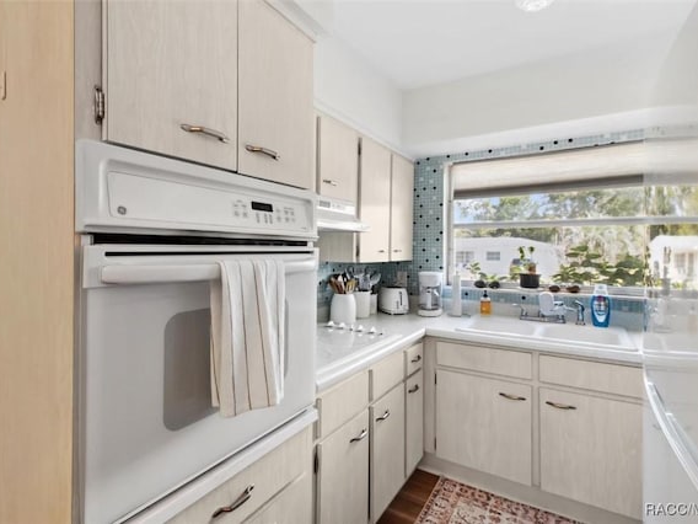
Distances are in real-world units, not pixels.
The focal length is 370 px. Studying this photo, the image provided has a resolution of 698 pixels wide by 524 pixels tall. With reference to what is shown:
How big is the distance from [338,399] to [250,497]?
51 centimetres

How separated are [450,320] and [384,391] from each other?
90 centimetres

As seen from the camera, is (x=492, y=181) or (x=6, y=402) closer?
(x=6, y=402)

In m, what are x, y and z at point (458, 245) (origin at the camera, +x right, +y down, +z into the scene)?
(0.83, -0.13, 2.81)

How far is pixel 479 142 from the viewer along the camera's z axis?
2.42 m

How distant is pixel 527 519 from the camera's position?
1.83m

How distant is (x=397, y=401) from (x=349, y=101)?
60.4 inches

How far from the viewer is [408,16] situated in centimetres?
172

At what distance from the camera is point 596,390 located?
1740 mm

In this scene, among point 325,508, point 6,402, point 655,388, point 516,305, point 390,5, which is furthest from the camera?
point 516,305

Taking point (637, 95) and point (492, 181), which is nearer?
point (637, 95)

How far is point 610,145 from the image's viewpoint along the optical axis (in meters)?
2.29

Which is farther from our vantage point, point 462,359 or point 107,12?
point 462,359

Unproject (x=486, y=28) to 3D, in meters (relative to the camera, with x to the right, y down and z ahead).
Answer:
(0.67, -1.13, 1.80)

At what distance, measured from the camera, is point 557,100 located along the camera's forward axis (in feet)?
6.72

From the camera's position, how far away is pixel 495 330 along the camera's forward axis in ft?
7.72

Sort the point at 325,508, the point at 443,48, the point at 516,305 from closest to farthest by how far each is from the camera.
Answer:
the point at 325,508
the point at 443,48
the point at 516,305

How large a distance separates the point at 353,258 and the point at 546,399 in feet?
3.92

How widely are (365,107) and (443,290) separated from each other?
4.67 ft

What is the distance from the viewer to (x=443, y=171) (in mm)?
2766

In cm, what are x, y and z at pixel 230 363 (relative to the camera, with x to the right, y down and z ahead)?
(-24, 21, 74)

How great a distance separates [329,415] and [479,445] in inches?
44.7

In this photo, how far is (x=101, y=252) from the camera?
60 centimetres
